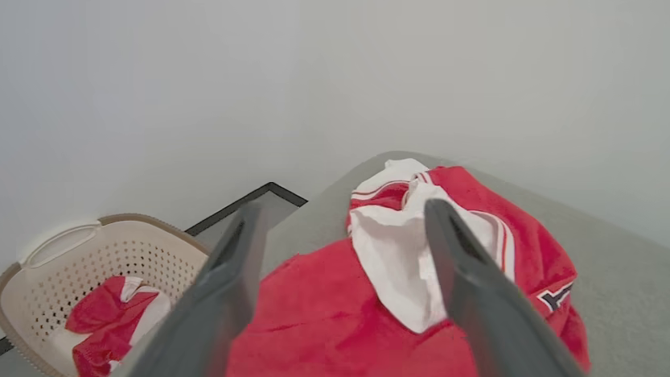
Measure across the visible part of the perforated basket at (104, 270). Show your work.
Physical span ~ 26.9 cm
Opposite edges: (26, 359), (151, 217)
Span in pixels = sqrt((151 - 26)**2 + (359 - 217)**2) = 189 px
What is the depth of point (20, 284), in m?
0.546
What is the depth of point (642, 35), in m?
0.523
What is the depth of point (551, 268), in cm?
30.2
